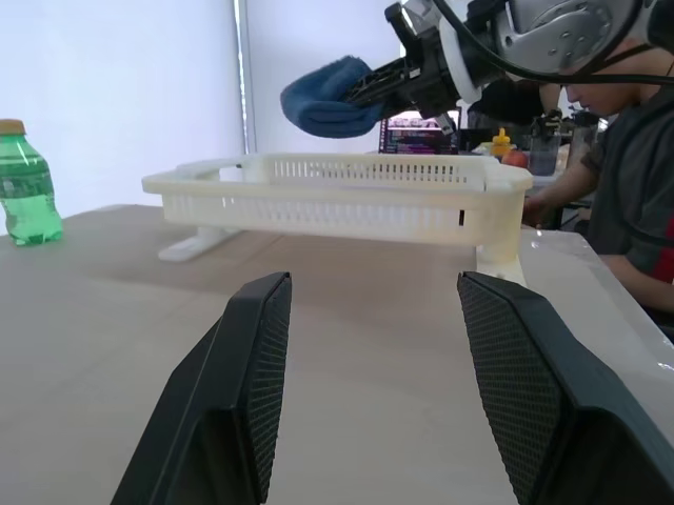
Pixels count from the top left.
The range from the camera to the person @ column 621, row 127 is 86cm.
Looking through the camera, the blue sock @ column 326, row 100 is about 36cm away.
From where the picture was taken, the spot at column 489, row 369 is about 8cm away.
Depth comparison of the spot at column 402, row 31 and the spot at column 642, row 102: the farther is the spot at column 642, row 102.
